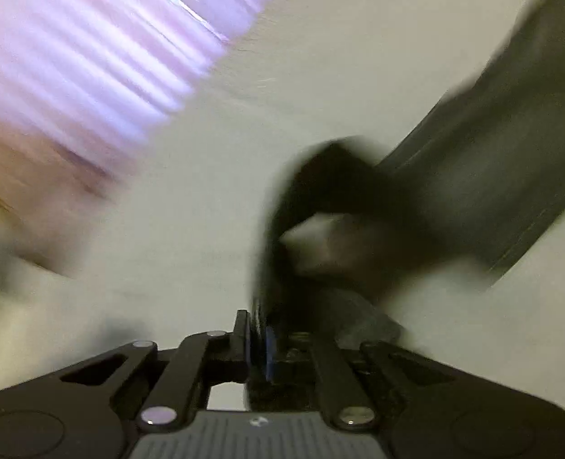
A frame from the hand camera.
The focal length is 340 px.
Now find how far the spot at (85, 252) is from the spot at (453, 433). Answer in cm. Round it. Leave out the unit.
125
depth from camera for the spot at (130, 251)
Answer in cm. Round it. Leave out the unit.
72
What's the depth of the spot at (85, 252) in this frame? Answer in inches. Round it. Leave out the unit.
42
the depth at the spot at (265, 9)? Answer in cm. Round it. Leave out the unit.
107
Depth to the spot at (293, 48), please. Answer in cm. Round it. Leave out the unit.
67
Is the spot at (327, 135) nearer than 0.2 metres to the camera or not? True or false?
False.
